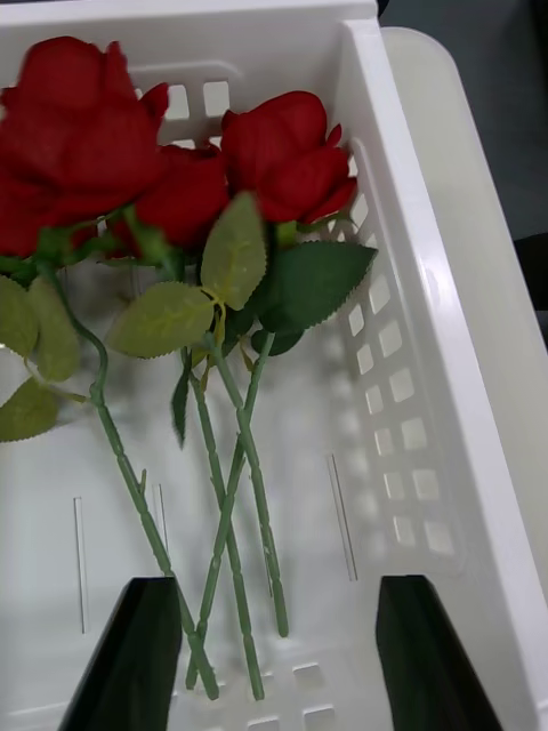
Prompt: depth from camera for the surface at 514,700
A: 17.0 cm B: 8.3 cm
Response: A: 17.0 cm

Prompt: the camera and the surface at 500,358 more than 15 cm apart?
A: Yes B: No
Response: A: Yes

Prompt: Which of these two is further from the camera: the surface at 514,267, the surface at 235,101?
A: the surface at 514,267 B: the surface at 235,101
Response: A: the surface at 514,267

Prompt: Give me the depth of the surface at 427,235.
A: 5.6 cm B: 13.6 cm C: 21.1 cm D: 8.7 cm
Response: C: 21.1 cm

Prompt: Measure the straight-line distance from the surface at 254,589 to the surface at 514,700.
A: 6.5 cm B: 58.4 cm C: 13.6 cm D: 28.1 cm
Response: C: 13.6 cm

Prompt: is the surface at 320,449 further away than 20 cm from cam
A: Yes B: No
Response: A: Yes

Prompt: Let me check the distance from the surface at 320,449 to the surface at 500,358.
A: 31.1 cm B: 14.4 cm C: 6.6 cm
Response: B: 14.4 cm

